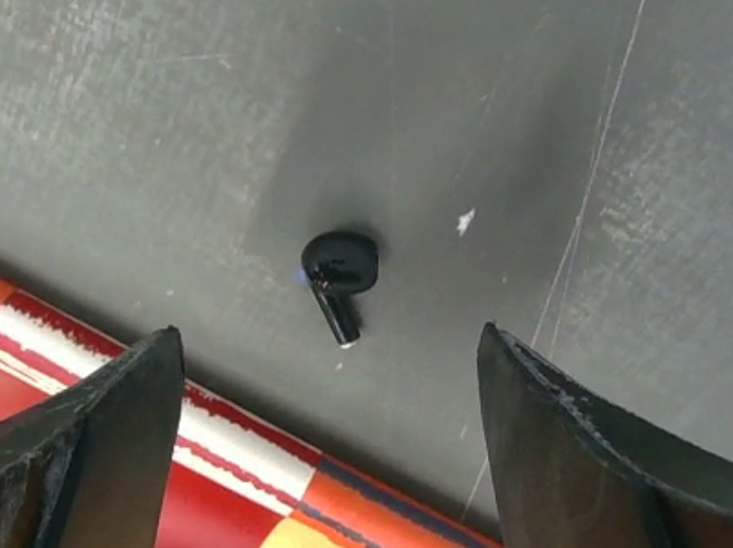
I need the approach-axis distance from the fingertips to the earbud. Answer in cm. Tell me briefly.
2.2 centimeters or so.

